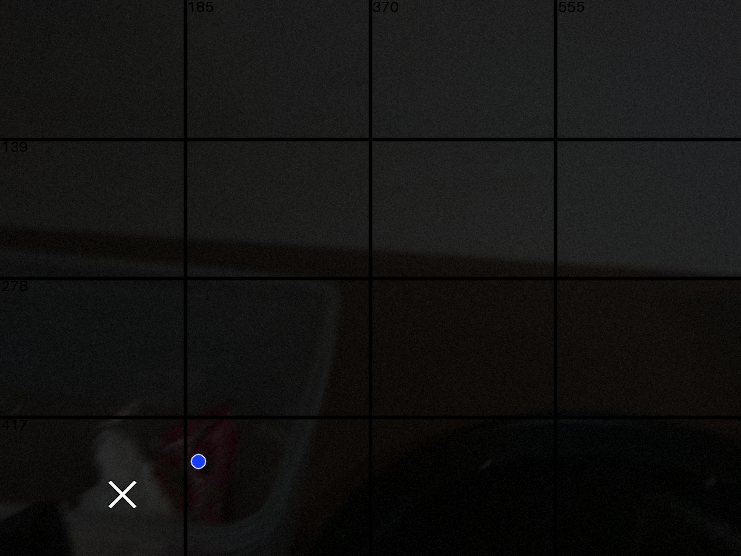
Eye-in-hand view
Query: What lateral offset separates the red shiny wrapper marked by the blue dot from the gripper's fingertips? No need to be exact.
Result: The TCP must translate sideways to align with the red shiny wrapper marked by the blue dot, by 9 centimetres left.
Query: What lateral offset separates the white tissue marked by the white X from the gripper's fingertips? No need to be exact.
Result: Centering the tool tip on the white tissue marked by the white X calls for a sideways translation of 11 centimetres left.
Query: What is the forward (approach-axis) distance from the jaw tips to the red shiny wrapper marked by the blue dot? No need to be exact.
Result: In the pointing direction, the distance still to close between the jaws and the red shiny wrapper marked by the blue dot is 18 centimetres.
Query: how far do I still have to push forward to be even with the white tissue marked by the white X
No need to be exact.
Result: The approach-axis offset between the TCP and the white tissue marked by the white X is 14 centimetres.
